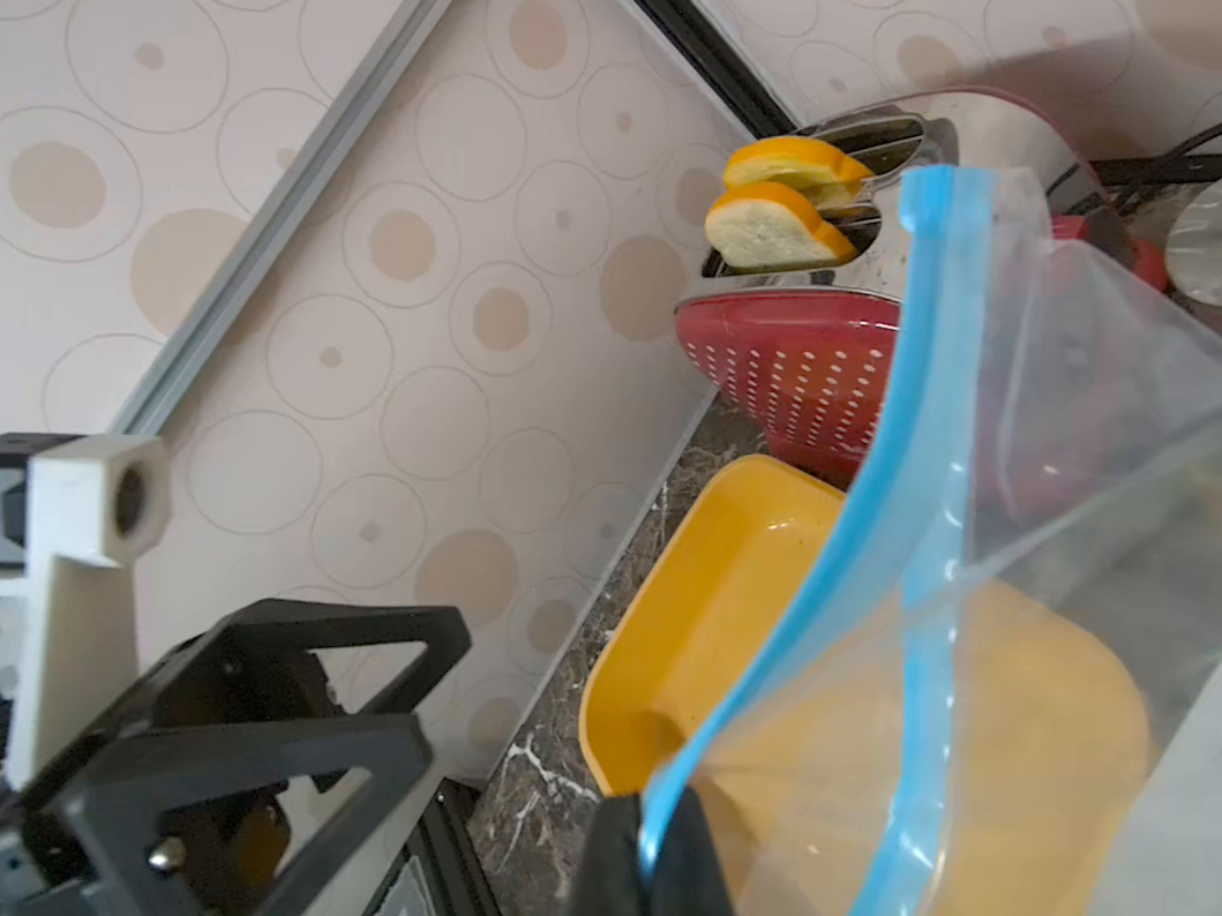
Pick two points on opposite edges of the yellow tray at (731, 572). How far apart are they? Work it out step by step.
Actual size ≈ 25.1 cm
Edges: (597, 781), (794, 469)
Apparent size = √((794 − 597)² + (781 − 469)²) = 369 px
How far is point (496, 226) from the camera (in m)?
0.74
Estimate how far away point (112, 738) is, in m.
0.21
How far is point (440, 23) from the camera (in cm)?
67.8
